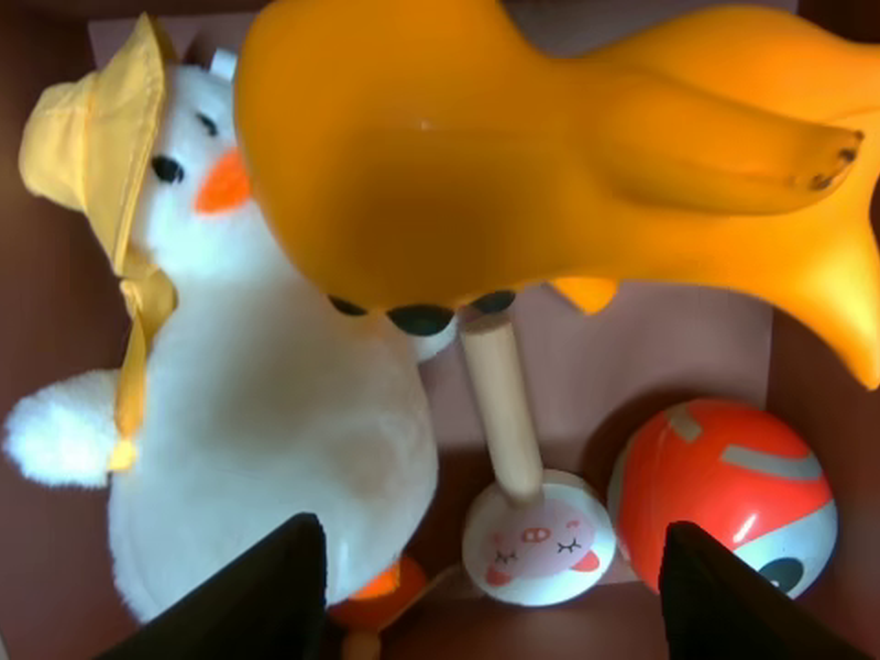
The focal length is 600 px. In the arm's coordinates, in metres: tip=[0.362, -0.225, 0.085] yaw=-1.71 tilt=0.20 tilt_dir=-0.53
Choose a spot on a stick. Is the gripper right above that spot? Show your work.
Stick: at (503, 407)
Spot straight below the gripper: (472, 370)
Error right in the image ≈ 0.009 m
Error up in the image ≈ -0.011 m
Image right, in the arm's axes = (cos(yaw), sin(yaw)) = (cos(-1.71), sin(-1.71)) = (-0.139, -0.990)
Image up, in the arm's axes = (-sin(yaw), cos(yaw)) = (0.990, -0.139)
Move = error right × image right + error up × image up = 0.009 × (-0.139, -0.990) + (-0.011) × (0.990, -0.139) = (-0.012, -0.007) m
New position = tip + move = (0.362, -0.225) + (-0.012, -0.007) = (0.350, -0.232) m
Length of the move = √((-0.012)² + (-0.007)²) = 0.014 m
Lined up (within 0.02 m)? 0.014 < 0.02, so yes
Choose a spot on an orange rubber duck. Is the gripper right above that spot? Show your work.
Orange rubber duck: at (514, 149)
Spot straight below the gripper: (472, 370)
Error right in the image ≈ 0.005 m
Error up in the image ≈ 0.061 m
Image right, in the arm's axes = (cos(yaw), sin(yaw)) = (cos(-1.71), sin(-1.71)) = (-0.139, -0.990)
Image up, in the arm's axes = (-sin(yaw), cos(yaw)) = (0.990, -0.139)
Move = error right × image right + error up × image up = 0.005 × (-0.139, -0.990) + 0.061 × (0.990, -0.139) = (0.060, -0.013) m
New position = tip + move = (0.362, -0.225) + (0.060, -0.013) = (0.422, -0.238) m
Length of the move = √(0.060² + (-0.013)²) = 0.061 m
Lined up (within 0.02 m)? 0.061 ≥ 0.02, so no
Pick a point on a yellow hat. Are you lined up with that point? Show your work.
Yellow hat: at (99, 142)
Spot straight below the gripper: (472, 370)
Error right in the image ≈ -0.075 m
Error up in the image ≈ 0.062 m
Image right, in the arm's axes = (cos(yaw), sin(yaw)) = (cos(-1.71), sin(-1.71)) = (-0.139, -0.990)
Image up, in the arm's axes = (-sin(yaw), cos(yaw)) = (0.990, -0.139)
Move = error right × image right + error up × image up = -0.075 × (-0.139, -0.990) + 0.062 × (0.990, -0.139) = (0.072, 0.066) m
New position = tip + move = (0.362, -0.225) + (0.072, 0.066) = (0.434, -0.159) m
Length of the move = √(0.072² + 0.066²) = 0.098 m
Lined up (within 0.02 m)? 0.098 ≥ 0.02, so no
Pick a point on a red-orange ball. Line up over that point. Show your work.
Red-orange ball: at (726, 486)
Spot straight below the gripper: (472, 370)
Error right in the image ≈ 0.061 m
Error up in the image ≈ -0.017 m
Image right, in the arm's axes = (cos(yaw), sin(yaw)) = (cos(-1.71), sin(-1.71)) = (-0.139, -0.990)
Image up, in the arm's axes = (-sin(yaw), cos(yaw)) = (0.990, -0.139)
Move = error right × image right + error up × image up = 0.061 × (-0.139, -0.990) + (-0.017) × (0.990, -0.139) = (-0.025, -0.058) m
New position = tip + move = (0.362, -0.225) + (-0.025, -0.058) = (0.337, -0.283) m
Length of the move = √((-0.025)² + (-0.058)²) = 0.063 m
Lined up to begin with (within 0.02 m)? 0.063 ≥ 0.02, so no
